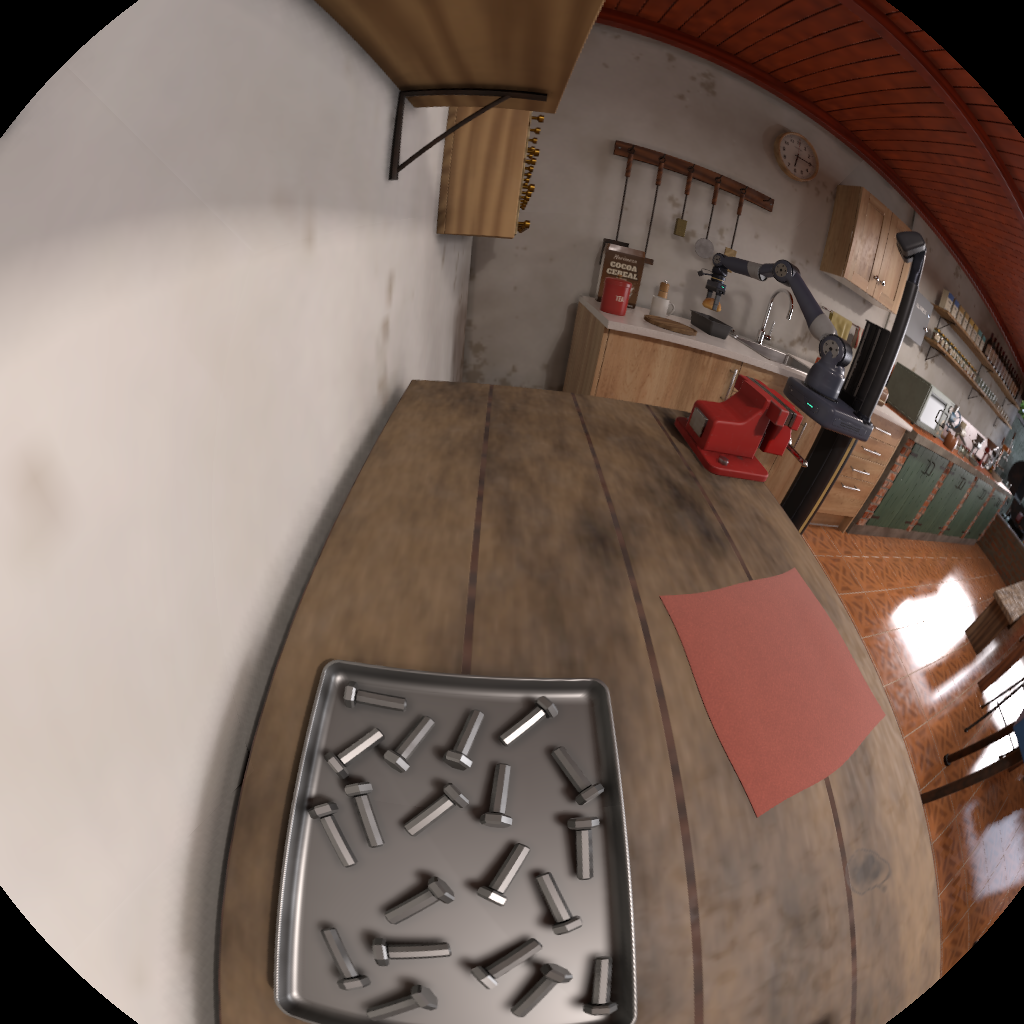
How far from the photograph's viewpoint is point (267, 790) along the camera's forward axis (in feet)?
0.545

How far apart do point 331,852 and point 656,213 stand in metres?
2.194

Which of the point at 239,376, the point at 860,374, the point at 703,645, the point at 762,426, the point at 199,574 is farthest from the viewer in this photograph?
the point at 860,374

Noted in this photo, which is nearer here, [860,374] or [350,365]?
[350,365]

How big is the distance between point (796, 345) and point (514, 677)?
254.9 cm

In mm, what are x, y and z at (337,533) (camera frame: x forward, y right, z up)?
(351, -173, -21)

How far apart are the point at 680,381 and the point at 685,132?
1.341 m

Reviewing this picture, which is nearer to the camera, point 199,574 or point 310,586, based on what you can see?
point 199,574

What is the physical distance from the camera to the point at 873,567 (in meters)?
1.728

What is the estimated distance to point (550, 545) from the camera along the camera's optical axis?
0.372m

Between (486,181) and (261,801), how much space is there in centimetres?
105.7

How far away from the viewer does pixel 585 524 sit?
0.402 metres

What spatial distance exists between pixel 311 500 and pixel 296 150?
326 millimetres

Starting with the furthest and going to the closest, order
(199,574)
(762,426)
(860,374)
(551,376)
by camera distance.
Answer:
(551,376) → (860,374) → (762,426) → (199,574)

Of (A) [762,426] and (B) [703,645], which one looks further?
(A) [762,426]

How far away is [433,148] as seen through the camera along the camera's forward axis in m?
0.508

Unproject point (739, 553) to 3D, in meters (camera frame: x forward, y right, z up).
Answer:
(0.392, 0.267, -0.049)

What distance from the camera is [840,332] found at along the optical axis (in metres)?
1.514

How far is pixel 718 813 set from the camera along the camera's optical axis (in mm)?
181

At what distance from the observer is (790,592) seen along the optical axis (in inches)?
13.70

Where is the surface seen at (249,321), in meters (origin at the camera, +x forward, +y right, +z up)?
(0.196, -0.181, 0.131)

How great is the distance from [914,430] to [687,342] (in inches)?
72.06

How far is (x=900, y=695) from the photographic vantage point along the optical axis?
1020 mm
